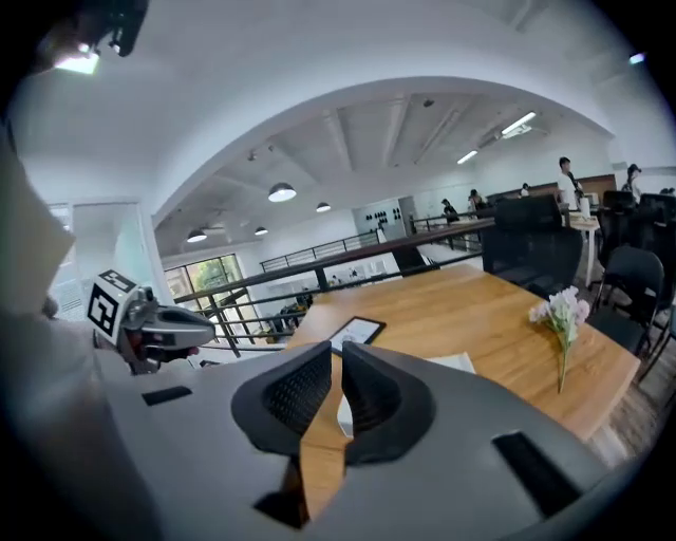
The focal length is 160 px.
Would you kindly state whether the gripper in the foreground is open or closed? Nearly closed, with a narrow gap
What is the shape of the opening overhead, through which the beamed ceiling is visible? The opening has a broad, curved arch shape as it appears in the image.
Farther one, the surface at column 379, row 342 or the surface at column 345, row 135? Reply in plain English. The surface at column 345, row 135 is more distant.
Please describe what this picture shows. A wide-angle view from a gripper shows a wooden table with flowers and a tablet-like object on it, beside a dark railing in a bright, white-walled interior with chairs and several people in the background.
